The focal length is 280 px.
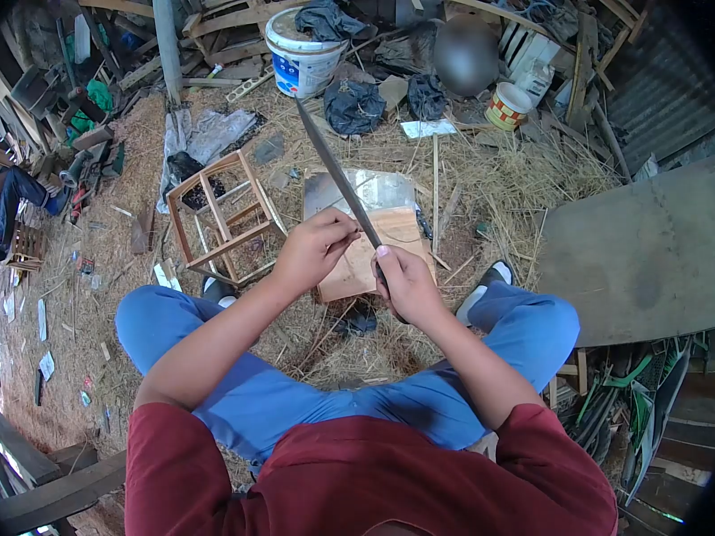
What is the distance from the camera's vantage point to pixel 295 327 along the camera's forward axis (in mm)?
824

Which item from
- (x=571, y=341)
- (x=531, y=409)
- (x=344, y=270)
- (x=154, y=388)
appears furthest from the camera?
(x=344, y=270)

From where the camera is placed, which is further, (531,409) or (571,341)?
(571,341)

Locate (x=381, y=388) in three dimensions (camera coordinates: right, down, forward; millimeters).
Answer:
(48, 236, 501)

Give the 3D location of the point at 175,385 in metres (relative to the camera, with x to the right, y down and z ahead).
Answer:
(-0.228, 0.148, 0.267)

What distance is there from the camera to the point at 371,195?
2.377 feet

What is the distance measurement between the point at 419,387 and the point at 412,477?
0.281 m

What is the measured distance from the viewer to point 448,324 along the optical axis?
34.1cm

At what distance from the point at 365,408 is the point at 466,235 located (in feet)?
2.475

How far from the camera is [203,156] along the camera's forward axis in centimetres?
86.8

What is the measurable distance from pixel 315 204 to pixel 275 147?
432 mm

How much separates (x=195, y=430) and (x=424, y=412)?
35.7 cm

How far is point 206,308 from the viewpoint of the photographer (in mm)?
497

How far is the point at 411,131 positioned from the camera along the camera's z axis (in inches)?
38.01

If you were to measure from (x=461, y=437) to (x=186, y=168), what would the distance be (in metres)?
1.120

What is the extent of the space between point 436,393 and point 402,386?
2.98 inches

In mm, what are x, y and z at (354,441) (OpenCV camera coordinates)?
(-1, 214, 290)

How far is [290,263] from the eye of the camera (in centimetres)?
35.1

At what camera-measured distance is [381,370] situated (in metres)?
0.834

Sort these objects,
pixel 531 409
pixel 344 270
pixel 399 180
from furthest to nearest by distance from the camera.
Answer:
pixel 399 180
pixel 344 270
pixel 531 409

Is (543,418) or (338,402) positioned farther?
(338,402)

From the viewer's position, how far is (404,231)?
2.294 feet

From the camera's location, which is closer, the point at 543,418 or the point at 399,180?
the point at 543,418
